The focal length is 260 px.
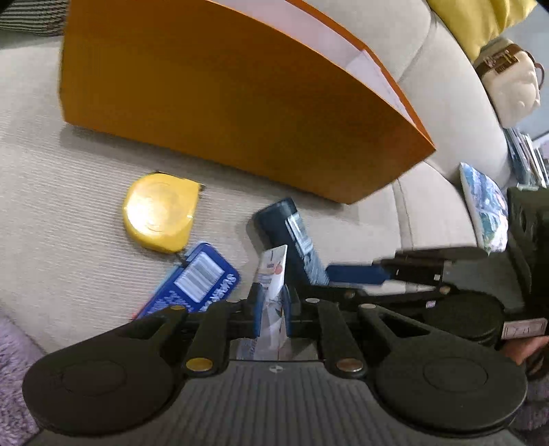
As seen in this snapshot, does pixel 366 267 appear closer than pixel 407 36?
Yes

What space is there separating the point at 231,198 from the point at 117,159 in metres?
0.093

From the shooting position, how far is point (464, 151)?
56.5cm

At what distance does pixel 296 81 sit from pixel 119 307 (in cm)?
16.8

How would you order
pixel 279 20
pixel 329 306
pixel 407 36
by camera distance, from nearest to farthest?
pixel 329 306 < pixel 279 20 < pixel 407 36

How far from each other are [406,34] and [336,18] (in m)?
0.142

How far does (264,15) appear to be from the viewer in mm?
232

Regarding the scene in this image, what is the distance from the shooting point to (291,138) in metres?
0.169

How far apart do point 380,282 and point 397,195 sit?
217mm

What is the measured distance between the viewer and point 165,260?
0.514 feet

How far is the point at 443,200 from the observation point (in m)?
0.494

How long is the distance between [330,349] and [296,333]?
3.5cm

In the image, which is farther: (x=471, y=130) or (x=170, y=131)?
(x=471, y=130)

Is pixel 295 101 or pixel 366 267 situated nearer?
pixel 295 101

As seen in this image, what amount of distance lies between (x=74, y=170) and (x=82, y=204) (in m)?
0.027

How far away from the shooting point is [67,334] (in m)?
0.108

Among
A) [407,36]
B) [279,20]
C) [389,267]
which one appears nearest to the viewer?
[389,267]

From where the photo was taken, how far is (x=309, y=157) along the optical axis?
18.9 centimetres

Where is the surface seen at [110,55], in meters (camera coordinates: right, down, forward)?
(-0.085, -0.090, 0.089)

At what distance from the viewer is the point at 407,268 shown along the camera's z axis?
177 mm

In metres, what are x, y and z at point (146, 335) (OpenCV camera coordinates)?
(-0.042, 0.035, 0.073)

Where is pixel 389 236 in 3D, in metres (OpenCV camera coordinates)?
(0.147, 0.009, 0.307)

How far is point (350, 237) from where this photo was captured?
0.261 metres
